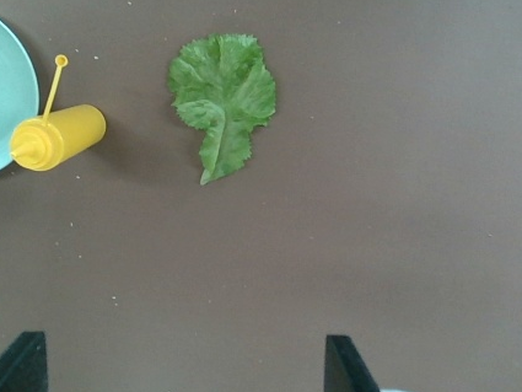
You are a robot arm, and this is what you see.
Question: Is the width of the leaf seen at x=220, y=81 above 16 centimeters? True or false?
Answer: False.

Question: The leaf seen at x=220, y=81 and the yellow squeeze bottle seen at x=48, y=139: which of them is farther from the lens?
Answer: My answer is the leaf.

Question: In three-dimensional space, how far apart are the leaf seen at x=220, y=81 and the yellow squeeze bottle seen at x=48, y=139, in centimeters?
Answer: Approximately 20.4 centimeters.

